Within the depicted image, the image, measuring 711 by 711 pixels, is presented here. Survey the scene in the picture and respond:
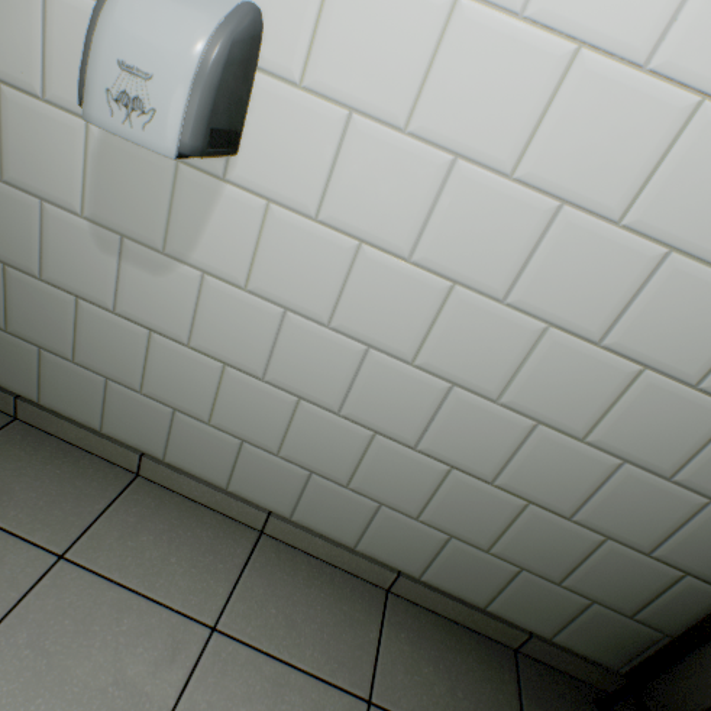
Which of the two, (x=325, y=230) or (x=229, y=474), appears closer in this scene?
(x=325, y=230)

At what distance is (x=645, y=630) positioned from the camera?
4.90 ft

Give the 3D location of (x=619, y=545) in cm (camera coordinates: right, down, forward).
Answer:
(78, 57, 138)

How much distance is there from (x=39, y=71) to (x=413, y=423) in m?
1.31

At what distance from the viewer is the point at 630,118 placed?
96 cm

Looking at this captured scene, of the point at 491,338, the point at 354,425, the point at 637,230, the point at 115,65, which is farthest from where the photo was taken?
the point at 354,425

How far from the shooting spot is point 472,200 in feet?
3.52

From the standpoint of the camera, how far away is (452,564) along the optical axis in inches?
60.7

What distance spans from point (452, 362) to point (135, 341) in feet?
3.15

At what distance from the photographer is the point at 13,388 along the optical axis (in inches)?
63.4

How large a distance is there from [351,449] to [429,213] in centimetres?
72

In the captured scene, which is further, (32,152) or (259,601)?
(259,601)

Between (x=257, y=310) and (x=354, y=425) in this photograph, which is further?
(x=354, y=425)

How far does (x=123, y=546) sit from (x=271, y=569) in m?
0.48

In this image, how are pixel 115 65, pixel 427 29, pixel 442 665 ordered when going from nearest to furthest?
pixel 115 65
pixel 427 29
pixel 442 665

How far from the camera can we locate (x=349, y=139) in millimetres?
1069

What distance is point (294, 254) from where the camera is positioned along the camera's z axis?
1.20m

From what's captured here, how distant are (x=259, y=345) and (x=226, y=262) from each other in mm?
247

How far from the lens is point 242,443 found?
1504 millimetres

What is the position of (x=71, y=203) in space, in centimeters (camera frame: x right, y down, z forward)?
(-78, -41, 126)

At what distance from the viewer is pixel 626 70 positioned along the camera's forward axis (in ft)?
3.05

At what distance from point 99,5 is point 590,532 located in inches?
68.7

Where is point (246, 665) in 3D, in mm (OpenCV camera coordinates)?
(-309, 880, 1250)
